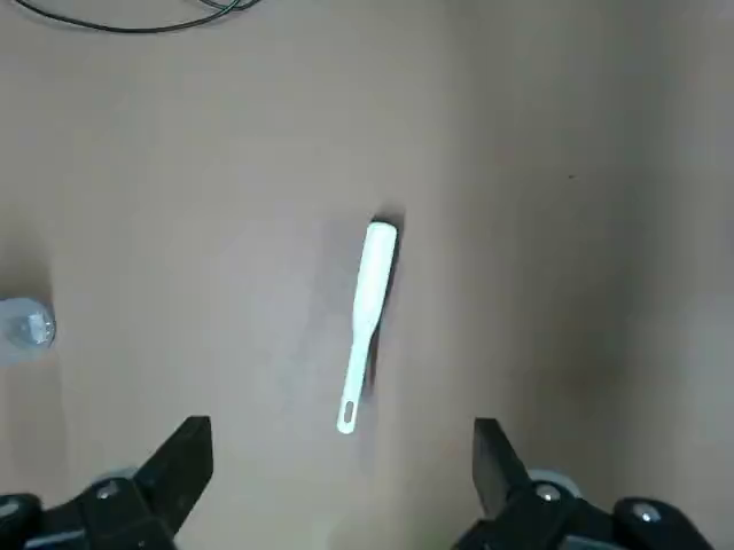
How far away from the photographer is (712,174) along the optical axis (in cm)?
59.1

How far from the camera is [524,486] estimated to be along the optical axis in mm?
106

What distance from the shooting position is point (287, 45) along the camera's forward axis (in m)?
0.597

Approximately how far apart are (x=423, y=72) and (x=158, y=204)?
411 mm

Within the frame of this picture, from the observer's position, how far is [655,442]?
64.0 cm

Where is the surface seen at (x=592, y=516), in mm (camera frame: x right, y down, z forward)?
(49, 52, 97)

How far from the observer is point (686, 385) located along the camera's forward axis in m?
0.627

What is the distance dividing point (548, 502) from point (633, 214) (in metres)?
0.616

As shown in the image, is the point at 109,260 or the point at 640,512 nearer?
the point at 640,512

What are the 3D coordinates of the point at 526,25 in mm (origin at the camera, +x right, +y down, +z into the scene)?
(207, -336, 579)

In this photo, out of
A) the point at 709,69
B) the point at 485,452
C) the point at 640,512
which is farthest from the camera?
the point at 709,69

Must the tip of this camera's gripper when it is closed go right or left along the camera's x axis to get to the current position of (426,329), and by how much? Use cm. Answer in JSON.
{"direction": "right", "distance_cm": 8.9}

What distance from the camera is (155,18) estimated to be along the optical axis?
60.1 cm

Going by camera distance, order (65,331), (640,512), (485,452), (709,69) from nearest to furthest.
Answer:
(640,512)
(485,452)
(709,69)
(65,331)

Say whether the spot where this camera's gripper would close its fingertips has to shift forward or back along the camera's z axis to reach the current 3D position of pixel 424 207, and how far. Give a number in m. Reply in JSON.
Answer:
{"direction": "forward", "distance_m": 0.458}

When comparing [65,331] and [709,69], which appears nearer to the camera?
[709,69]

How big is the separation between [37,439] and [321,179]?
1.954ft

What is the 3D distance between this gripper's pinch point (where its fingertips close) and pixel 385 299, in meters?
0.477

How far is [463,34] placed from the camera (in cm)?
58.4

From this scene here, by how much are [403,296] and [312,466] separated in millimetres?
294

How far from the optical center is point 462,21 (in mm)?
582

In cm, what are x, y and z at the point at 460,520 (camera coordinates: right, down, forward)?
(13.8, 36.2, 66.7)

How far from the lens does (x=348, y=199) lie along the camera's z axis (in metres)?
0.618

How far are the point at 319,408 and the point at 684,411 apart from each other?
52.6cm

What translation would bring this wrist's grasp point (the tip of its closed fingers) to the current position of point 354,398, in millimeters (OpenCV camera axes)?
(-10, 99, 414)

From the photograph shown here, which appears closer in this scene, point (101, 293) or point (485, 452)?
point (485, 452)

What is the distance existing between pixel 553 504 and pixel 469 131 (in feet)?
1.873
